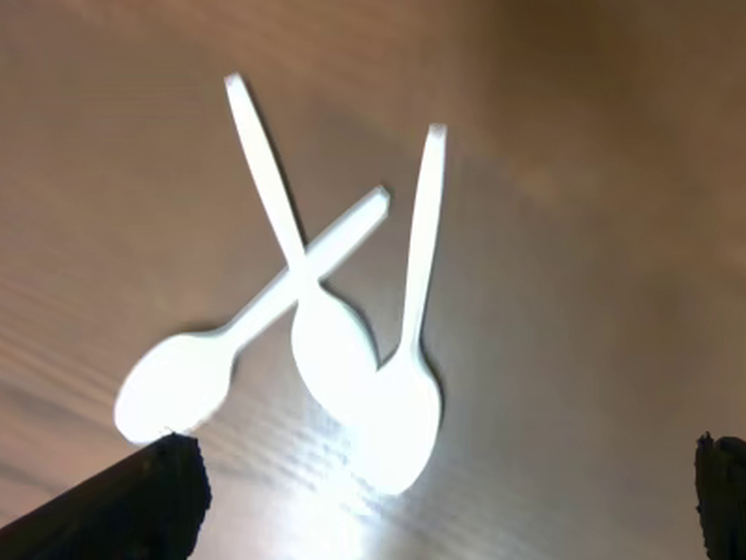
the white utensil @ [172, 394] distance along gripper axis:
16.1cm
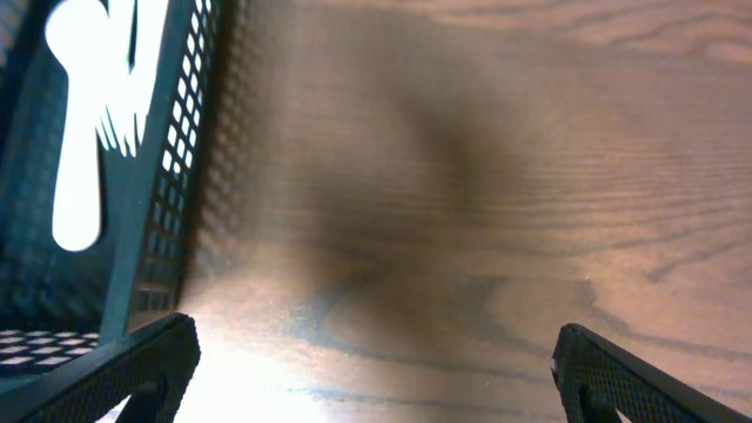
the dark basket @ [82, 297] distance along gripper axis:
8.7cm
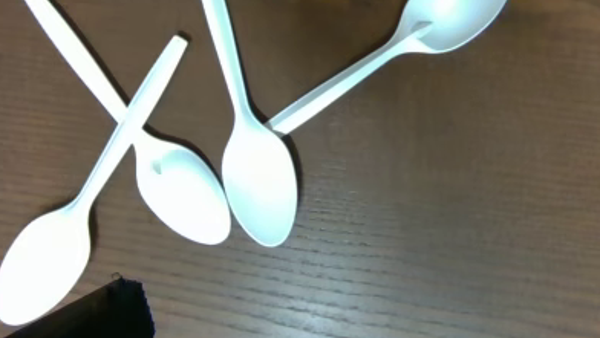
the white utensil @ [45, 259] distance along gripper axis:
12.9cm
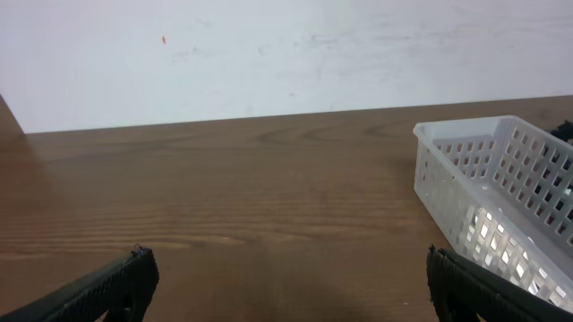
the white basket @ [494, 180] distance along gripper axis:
25.6cm
